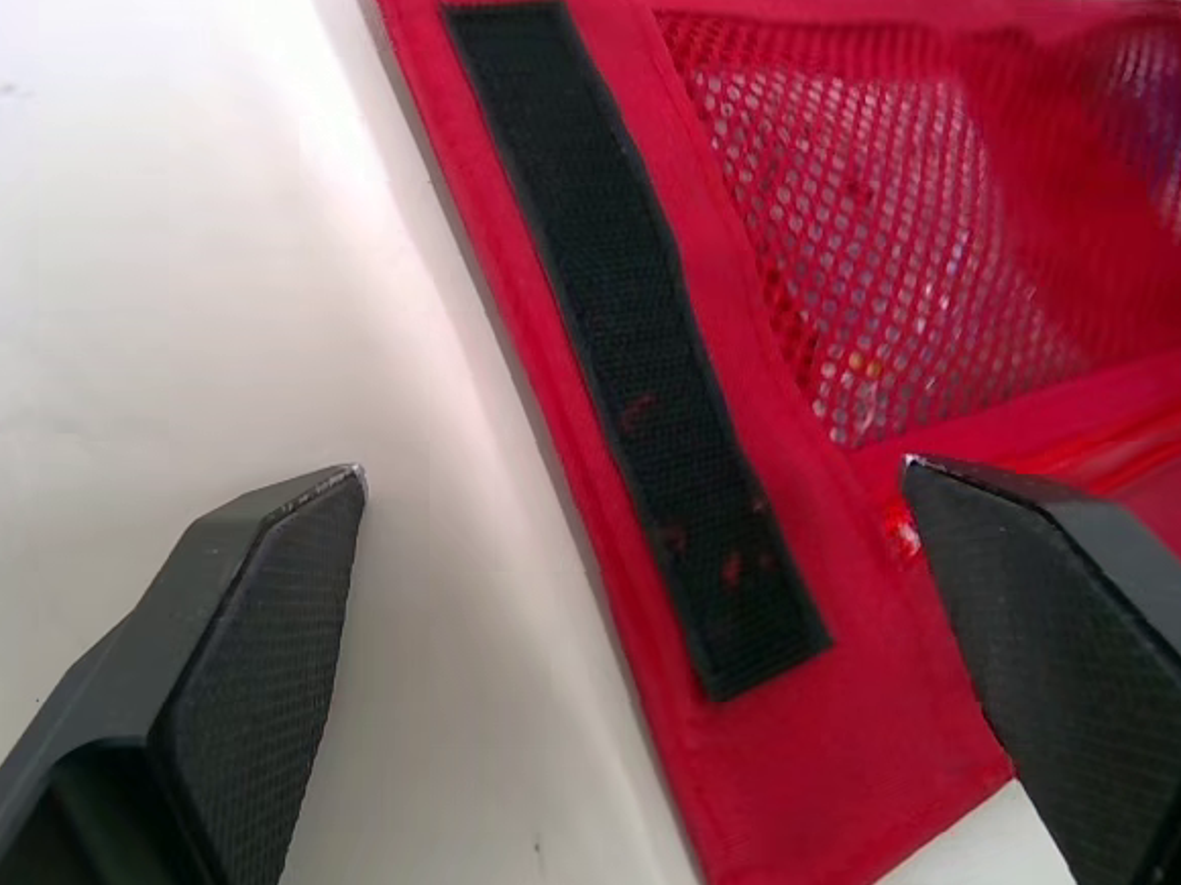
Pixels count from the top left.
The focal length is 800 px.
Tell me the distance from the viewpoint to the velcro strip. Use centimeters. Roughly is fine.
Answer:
11
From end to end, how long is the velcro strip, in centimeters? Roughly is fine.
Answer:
11
